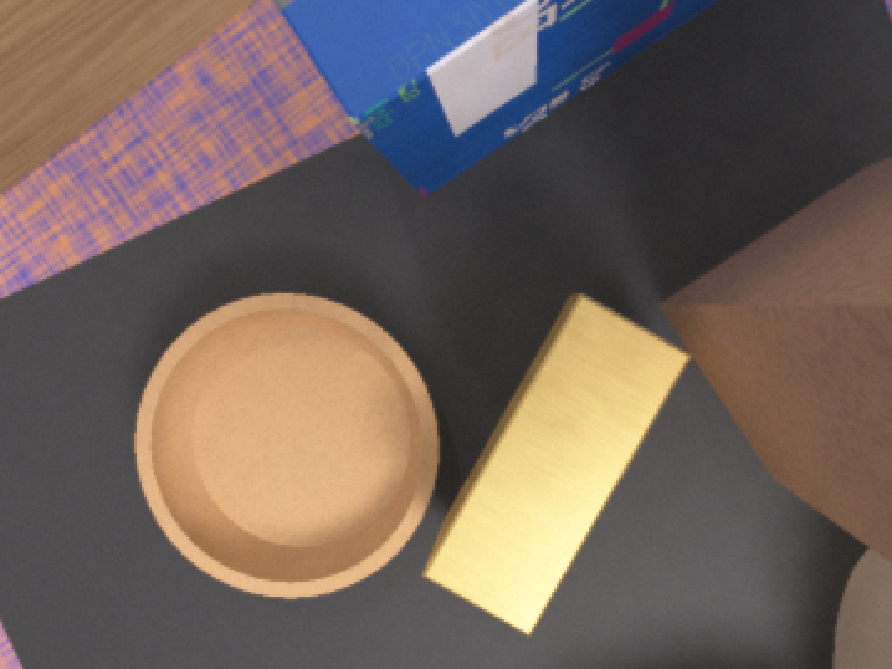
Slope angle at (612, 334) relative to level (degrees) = 0
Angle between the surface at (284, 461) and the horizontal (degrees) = 0
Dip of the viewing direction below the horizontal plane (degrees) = 84
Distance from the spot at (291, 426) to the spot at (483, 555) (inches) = 3.2
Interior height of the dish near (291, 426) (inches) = 0.6
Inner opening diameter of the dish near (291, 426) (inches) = 3.1
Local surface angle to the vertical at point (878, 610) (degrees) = 0
